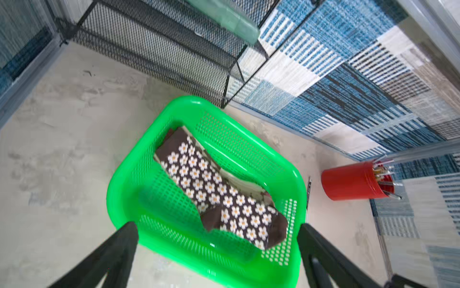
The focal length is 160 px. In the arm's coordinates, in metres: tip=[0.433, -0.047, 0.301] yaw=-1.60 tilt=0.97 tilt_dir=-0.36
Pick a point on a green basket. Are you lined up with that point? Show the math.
Green basket: pixel (146, 199)
Where the gripper would land if lowered straight down: (164, 223)
Offset right in the picture ≈ -0.039 m
Offset up in the picture ≈ 0.040 m
Picture right, in the arm's axes = (cos(yaw), sin(yaw)) = (cos(-1.60), sin(-1.60)) = (-0.029, -1.000)
Picture up, in the arm's axes = (-sin(yaw), cos(yaw)) = (1.000, -0.029)
Move = offset right × picture right + offset up × picture up = -0.039 × (-0.029, -1.000) + 0.040 × (1.000, -0.029) = (0.041, 0.038) m
Target = tip + move = (0.433, -0.047) + (0.041, 0.038) = (0.474, -0.009) m
Distance to move = √(0.041² + 0.038²) = 0.056 m
Lined up (within 0.02 m)? 0.056 ≥ 0.02, so no
